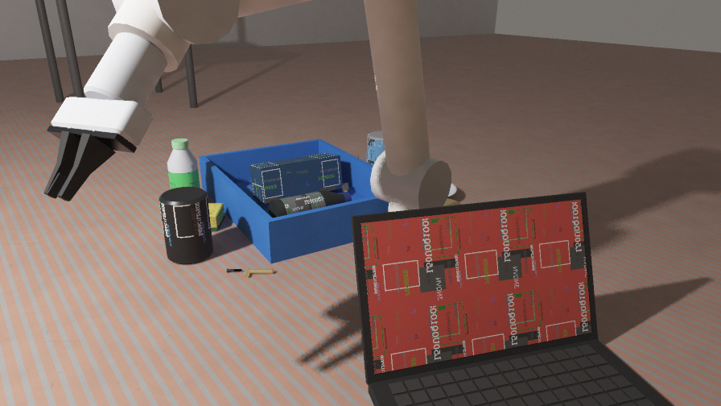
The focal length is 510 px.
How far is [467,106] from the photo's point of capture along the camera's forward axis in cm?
202.2

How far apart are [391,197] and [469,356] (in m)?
0.29

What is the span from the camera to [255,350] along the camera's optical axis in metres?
0.63

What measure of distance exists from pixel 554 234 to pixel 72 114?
54.2 centimetres

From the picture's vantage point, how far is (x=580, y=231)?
0.64 metres

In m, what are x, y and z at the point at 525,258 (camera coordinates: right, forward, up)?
(0.201, 0.620, -0.068)

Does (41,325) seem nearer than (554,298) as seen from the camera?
No

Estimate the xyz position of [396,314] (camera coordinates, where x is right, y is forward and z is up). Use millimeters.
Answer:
(40, 575, -125)

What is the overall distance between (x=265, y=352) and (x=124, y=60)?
0.37 metres

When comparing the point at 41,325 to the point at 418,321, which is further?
the point at 41,325

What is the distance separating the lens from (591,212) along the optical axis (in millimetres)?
1056

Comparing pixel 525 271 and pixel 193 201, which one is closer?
pixel 525 271

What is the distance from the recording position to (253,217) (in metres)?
0.87

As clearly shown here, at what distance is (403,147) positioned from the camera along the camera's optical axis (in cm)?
75.8

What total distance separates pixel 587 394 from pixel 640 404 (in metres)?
0.05

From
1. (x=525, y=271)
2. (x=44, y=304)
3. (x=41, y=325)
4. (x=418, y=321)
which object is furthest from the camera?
(x=44, y=304)

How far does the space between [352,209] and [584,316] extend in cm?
40.5

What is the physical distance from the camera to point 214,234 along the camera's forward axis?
0.93m

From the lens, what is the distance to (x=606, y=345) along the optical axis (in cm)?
65.4

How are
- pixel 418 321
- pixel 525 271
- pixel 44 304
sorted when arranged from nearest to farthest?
pixel 418 321
pixel 525 271
pixel 44 304

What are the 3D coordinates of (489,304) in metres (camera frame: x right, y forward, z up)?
(0.153, 0.606, -0.121)

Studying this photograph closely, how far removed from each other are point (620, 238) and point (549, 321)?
411 millimetres

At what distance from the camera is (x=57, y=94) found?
1957 mm
